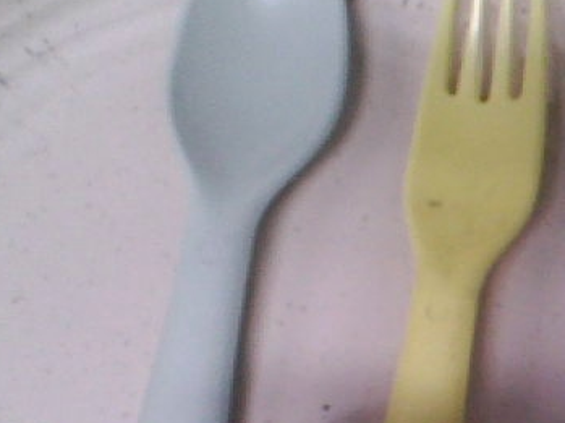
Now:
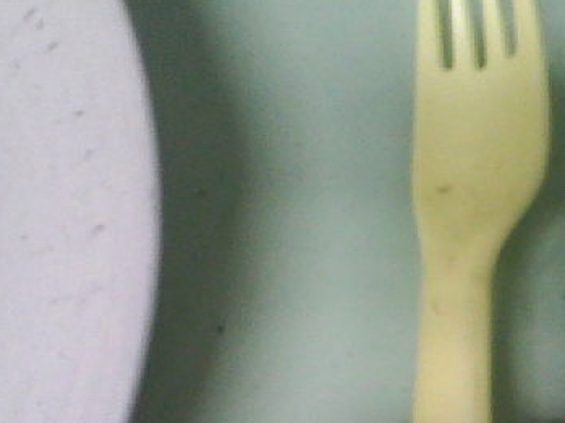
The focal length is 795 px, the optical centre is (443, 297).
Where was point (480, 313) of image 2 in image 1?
moved
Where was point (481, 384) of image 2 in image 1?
moved
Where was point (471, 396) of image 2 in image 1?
moved
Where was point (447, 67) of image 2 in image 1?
moved
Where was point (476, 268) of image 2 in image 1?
moved
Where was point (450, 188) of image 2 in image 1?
moved
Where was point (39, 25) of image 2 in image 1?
out of view
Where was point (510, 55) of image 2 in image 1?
moved
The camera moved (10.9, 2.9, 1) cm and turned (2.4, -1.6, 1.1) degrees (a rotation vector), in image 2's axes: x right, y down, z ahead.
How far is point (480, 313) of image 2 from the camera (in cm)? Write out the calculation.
Match in image 1: it moved, so can't triangulate
Depth: about 12.2 cm
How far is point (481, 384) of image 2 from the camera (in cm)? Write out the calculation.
Match in image 1: it moved, so can't triangulate
Depth: about 11.9 cm
